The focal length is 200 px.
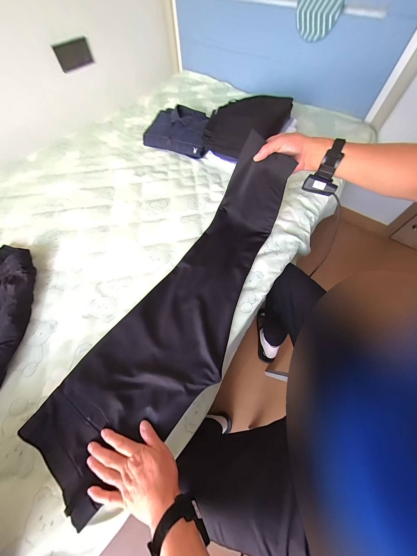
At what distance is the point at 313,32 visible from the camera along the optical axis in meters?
0.850

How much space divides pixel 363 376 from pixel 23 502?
2.196 ft

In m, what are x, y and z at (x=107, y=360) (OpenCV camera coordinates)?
(-0.232, 0.190, 0.457)

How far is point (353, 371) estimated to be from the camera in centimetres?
37.6

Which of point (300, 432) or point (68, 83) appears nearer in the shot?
point (300, 432)

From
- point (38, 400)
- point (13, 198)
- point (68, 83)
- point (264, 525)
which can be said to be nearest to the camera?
point (264, 525)

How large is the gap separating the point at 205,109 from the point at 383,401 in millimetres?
1297

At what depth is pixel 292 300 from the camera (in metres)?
0.657

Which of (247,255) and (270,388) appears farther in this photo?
(270,388)

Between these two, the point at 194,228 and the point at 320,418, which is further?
the point at 194,228

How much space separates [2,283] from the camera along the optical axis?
0.560 m

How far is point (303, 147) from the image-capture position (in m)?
0.433

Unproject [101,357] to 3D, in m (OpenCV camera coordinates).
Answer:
(-0.248, 0.184, 0.457)

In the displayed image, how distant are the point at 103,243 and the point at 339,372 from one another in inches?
28.35

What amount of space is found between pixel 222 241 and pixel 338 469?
0.534 metres

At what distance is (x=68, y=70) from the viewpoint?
923 millimetres

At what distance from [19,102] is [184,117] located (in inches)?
38.06

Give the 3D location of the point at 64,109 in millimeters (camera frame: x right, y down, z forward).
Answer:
(-786, -920, 1084)

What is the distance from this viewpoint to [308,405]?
1.224ft

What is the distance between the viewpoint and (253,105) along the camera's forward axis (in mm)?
751

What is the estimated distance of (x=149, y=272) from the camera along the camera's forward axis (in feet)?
1.946

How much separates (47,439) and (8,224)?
71.4 cm

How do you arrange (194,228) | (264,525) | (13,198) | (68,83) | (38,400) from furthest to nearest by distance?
1. (68,83)
2. (13,198)
3. (194,228)
4. (38,400)
5. (264,525)
